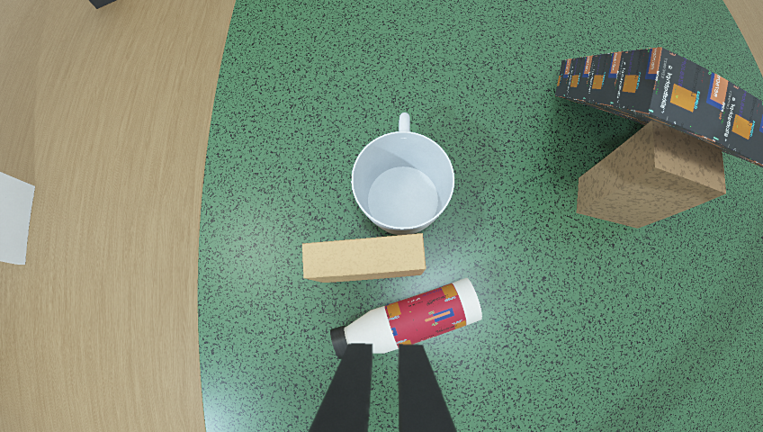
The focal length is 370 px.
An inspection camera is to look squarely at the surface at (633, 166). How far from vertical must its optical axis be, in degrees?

90 degrees

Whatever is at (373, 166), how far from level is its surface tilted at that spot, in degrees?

83 degrees

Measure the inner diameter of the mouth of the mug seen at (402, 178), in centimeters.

8.4 cm

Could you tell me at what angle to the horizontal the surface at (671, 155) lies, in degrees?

0 degrees

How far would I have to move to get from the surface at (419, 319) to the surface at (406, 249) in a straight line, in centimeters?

6.8 cm

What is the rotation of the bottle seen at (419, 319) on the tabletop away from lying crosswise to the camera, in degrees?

18 degrees

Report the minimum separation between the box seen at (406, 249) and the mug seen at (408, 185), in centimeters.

0.6 cm

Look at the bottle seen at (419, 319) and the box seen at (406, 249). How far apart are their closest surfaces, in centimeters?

1.7 cm

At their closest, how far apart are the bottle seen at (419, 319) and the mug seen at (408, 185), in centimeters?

5.5 cm

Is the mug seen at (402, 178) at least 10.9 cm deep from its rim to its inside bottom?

no

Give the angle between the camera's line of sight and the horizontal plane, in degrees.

77 degrees

